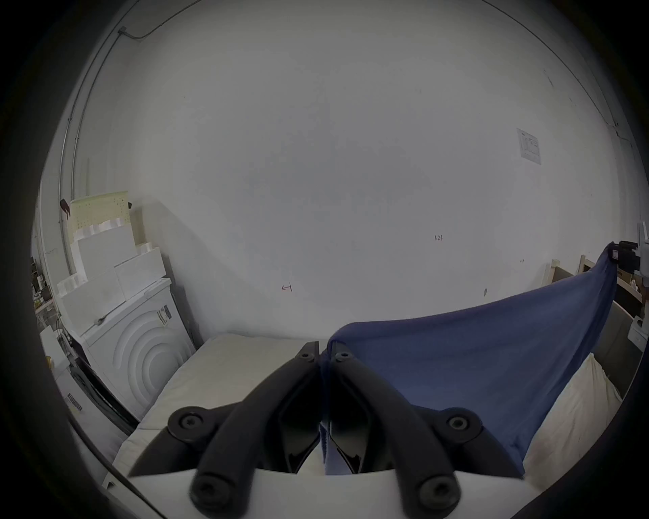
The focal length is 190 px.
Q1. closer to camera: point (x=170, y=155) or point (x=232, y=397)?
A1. Point (x=232, y=397)

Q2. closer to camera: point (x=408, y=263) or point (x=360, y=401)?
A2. Point (x=360, y=401)

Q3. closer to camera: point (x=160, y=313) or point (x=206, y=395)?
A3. Point (x=206, y=395)

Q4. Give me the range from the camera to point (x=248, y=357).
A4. Roughly 723 millimeters

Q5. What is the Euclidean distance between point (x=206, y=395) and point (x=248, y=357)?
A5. Roughly 258 millimeters

